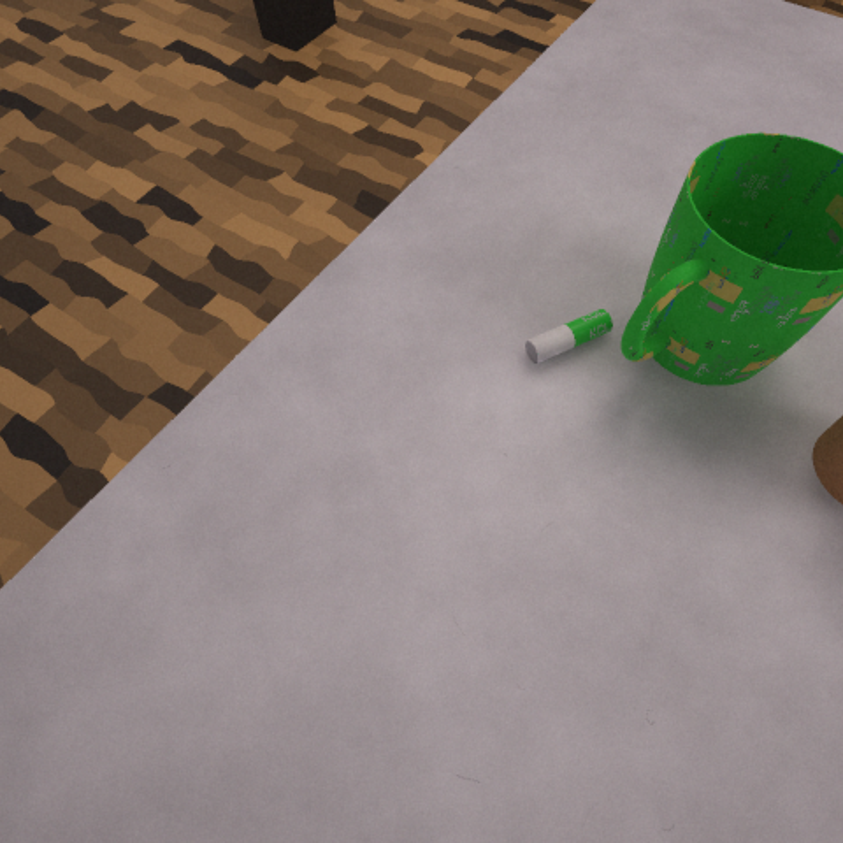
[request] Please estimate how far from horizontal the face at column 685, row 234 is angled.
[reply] 90°
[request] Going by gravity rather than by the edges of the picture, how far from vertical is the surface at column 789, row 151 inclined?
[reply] 0°
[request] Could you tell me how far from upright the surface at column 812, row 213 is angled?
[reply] 1°
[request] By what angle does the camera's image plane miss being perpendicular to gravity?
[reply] 28°
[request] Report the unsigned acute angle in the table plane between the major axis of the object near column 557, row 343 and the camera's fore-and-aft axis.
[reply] 68°
